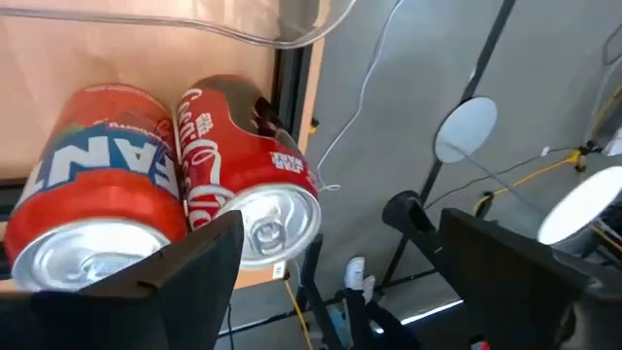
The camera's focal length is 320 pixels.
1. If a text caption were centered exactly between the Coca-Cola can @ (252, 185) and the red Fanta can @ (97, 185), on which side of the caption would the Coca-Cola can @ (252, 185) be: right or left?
right
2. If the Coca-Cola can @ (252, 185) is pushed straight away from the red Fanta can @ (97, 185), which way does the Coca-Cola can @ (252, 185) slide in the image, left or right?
right
